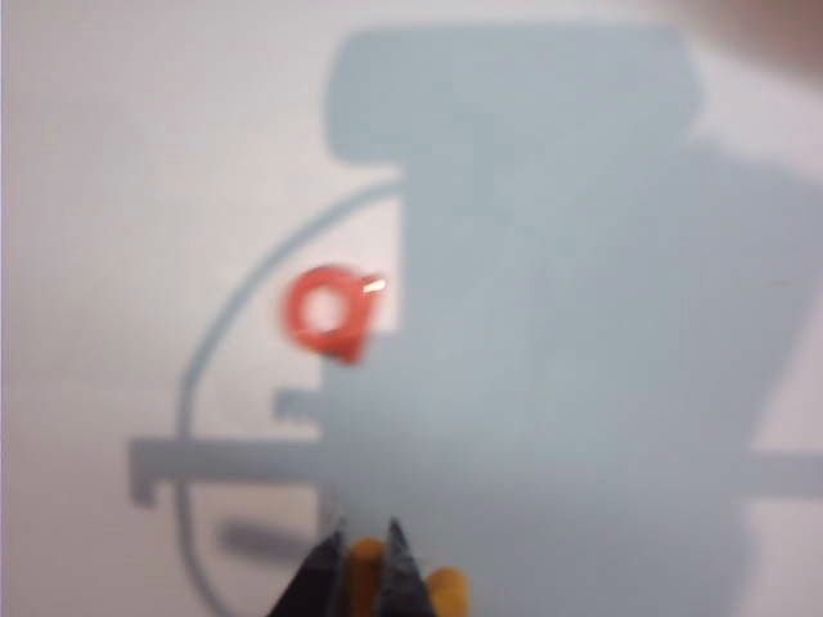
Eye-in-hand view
What's the length of the vector from the red-orange letter at (332, 312) to the yellow letter at (367, 566)? Reply in plain English. The 3D distance between the red-orange letter at (332, 312) and the yellow letter at (367, 566) comes to 6.2 cm.
How wide does the hand have to open to take the red-orange letter at (332, 312)? Reply in plain English. The width of the red-orange letter at (332, 312) is 2.3 cm.
Say which is nearer to the lens: the yellow letter at (367, 566) or the red-orange letter at (332, 312). Reply in plain English. In this photo, of the yellow letter at (367, 566) and the red-orange letter at (332, 312), the one closer to the camera is the yellow letter.
